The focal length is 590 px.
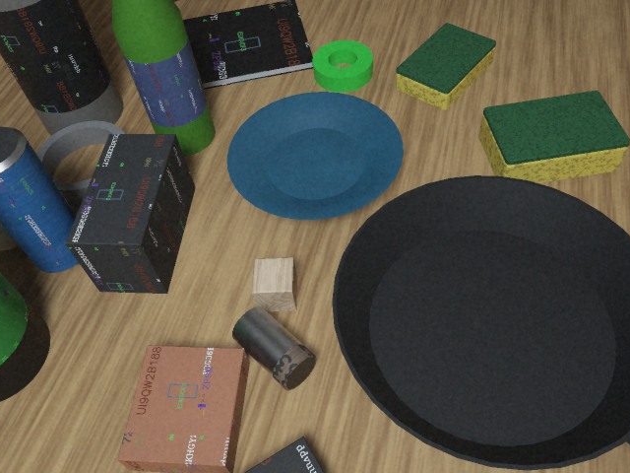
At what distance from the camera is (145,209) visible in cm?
47.3

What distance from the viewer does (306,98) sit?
0.618 meters

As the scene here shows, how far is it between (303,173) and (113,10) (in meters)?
0.218

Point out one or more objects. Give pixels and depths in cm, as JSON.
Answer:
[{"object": "sponge", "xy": [553, 138], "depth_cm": 52.8}, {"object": "plate", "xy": [315, 156], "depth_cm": 58.8}, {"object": "battery", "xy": [274, 348], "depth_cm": 43.6}, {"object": "can", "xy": [19, 194], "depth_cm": 45.2}]

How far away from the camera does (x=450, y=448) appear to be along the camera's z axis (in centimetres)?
37.4

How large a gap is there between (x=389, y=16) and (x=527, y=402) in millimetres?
491

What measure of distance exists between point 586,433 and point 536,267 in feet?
0.466

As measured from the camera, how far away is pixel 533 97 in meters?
0.617

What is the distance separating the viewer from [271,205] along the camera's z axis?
0.538 m

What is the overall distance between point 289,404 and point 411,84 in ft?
1.164

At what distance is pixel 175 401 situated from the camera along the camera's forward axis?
1.391 ft

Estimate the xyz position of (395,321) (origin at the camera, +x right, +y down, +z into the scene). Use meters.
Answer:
(0.064, 0.068, 0.473)

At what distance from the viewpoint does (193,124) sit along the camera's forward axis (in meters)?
0.583

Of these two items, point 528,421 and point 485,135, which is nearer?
point 528,421

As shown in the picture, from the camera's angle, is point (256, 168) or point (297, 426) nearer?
point (297, 426)

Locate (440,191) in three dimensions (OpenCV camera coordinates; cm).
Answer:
(10.6, -3.8, 50.3)

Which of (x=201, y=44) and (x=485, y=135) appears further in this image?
(x=201, y=44)

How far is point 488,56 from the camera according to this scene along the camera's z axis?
2.084 ft
